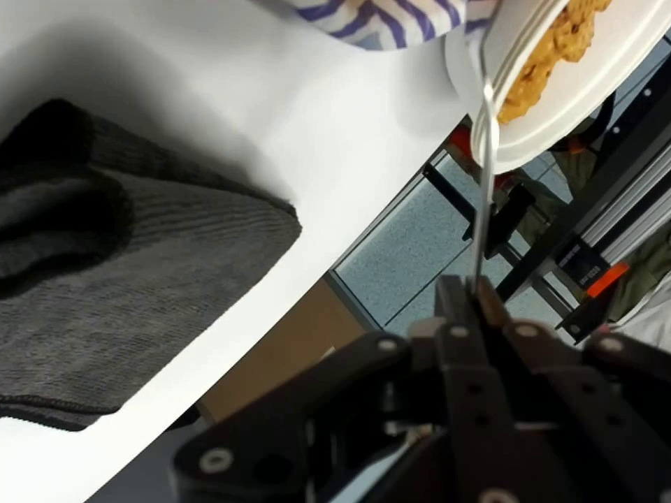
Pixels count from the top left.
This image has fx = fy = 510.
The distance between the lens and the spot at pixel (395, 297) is 223.2cm.
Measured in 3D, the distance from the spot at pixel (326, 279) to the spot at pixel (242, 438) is 226.6cm.
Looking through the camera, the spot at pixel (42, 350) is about 22.4cm away.
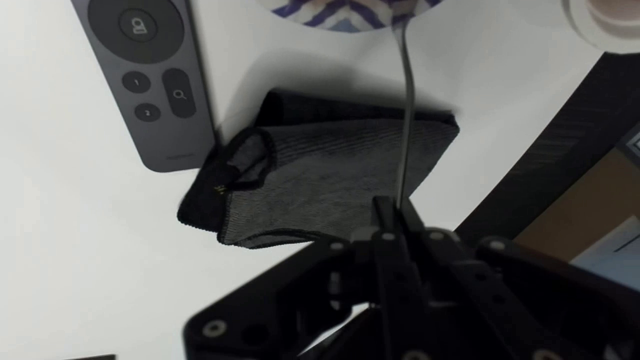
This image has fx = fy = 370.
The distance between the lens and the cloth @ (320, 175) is 26.9cm.
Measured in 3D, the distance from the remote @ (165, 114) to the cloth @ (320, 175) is 11.2cm.
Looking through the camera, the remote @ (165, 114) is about 20.7cm away.
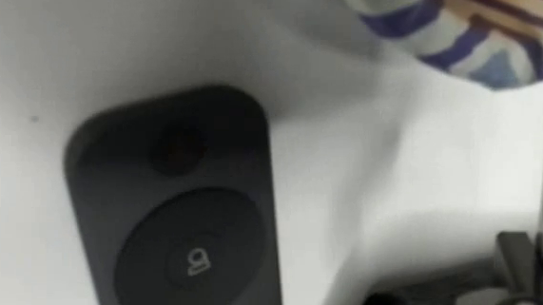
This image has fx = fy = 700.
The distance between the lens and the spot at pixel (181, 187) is 16.7cm.
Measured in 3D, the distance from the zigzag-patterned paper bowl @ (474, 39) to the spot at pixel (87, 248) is 9.5cm.
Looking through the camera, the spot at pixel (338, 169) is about 19.8cm away.
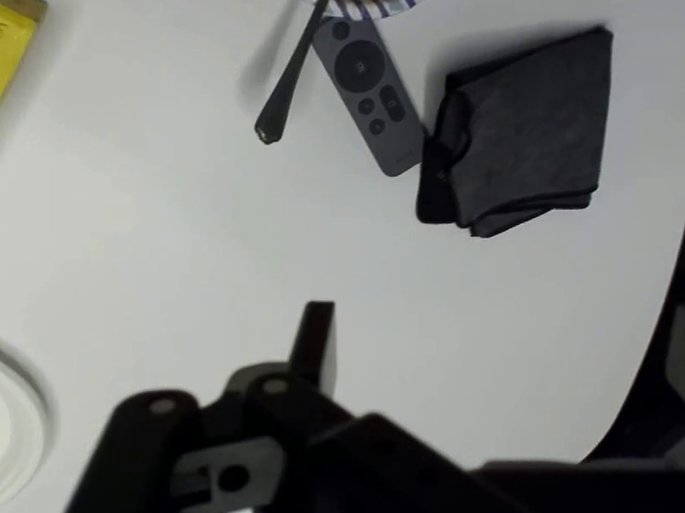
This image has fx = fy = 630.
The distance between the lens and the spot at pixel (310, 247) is 54.4cm.
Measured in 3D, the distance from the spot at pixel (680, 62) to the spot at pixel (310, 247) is 37.2cm.
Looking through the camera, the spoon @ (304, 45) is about 40.9cm away.
